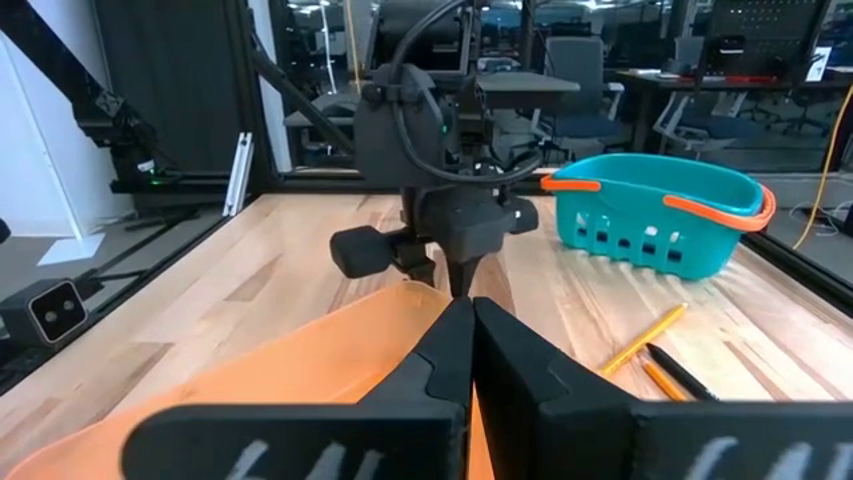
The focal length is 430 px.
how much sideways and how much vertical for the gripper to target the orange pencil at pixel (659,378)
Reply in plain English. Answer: Needs 16.5 centimeters to the right and 16.1 centimeters down to point at the orange pencil at pixel (659,378).
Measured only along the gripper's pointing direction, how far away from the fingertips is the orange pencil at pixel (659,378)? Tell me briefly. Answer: Approximately 18.0 centimeters.
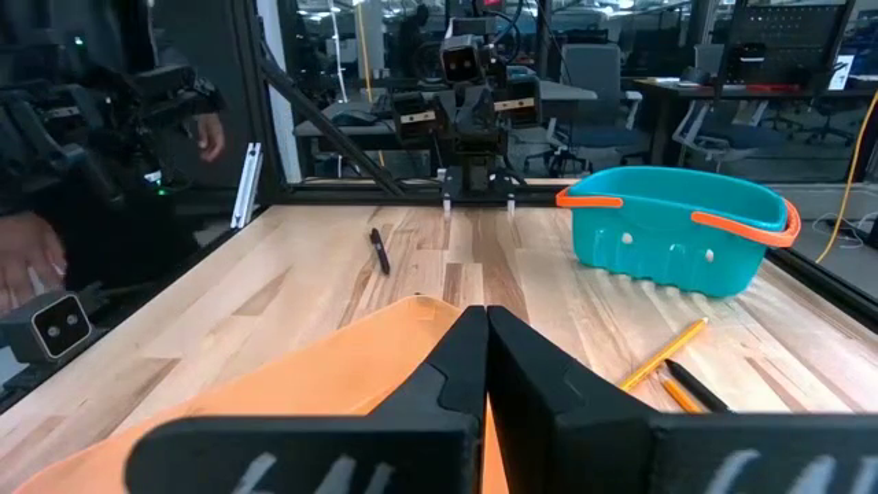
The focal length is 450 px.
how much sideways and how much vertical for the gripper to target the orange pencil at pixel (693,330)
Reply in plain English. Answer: Needs 21.7 centimeters to the right and 15.8 centimeters down to point at the orange pencil at pixel (693,330).
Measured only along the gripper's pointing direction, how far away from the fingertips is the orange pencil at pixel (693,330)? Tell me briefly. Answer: Approximately 26.0 centimeters.
